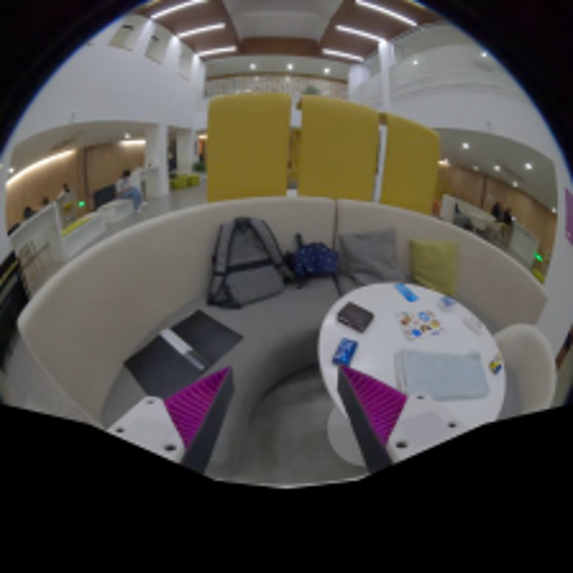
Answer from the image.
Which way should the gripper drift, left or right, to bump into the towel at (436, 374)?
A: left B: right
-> B
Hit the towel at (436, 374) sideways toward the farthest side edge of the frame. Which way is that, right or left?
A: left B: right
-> A
